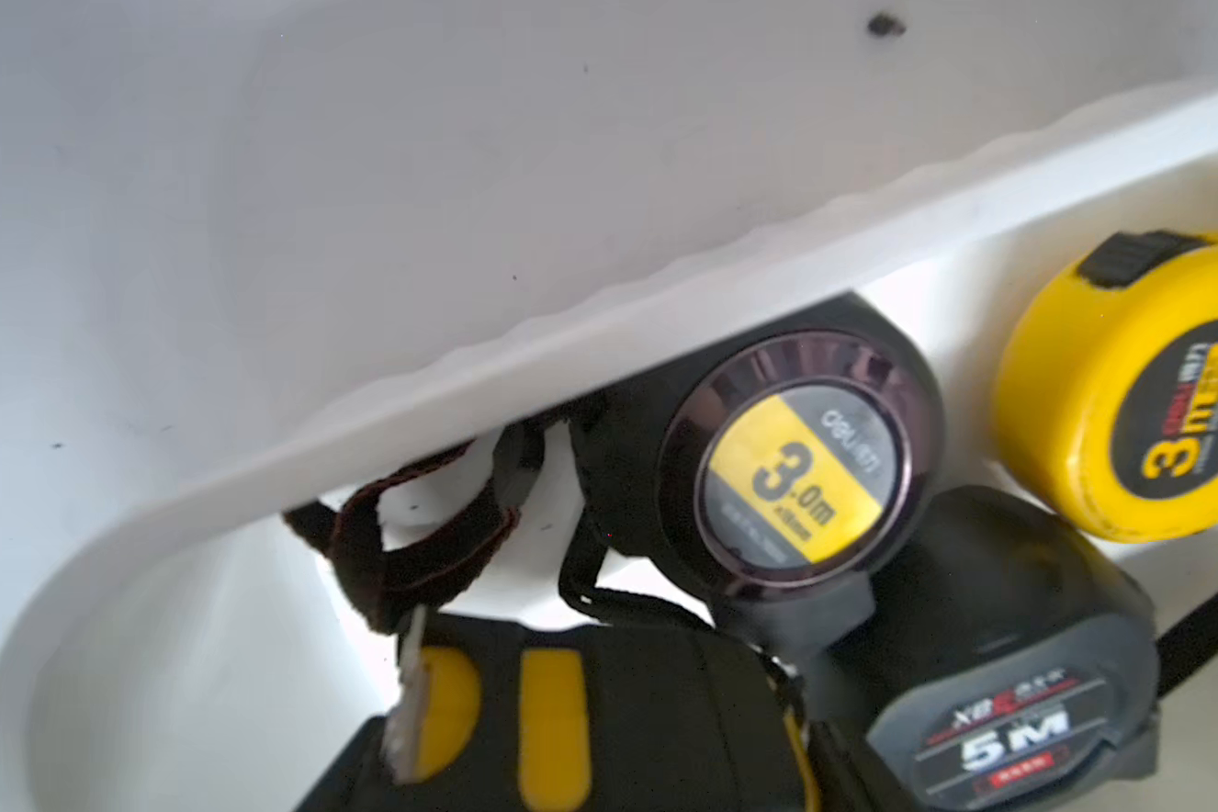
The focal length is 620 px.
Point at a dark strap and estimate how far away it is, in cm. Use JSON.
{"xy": [426, 572], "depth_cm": 13.0}
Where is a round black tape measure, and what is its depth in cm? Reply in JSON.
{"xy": [757, 457], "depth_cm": 9.9}
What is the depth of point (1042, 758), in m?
0.124
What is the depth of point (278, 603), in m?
0.136
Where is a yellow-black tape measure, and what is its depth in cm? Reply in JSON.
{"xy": [1185, 343], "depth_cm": 11.0}
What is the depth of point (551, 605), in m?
0.153
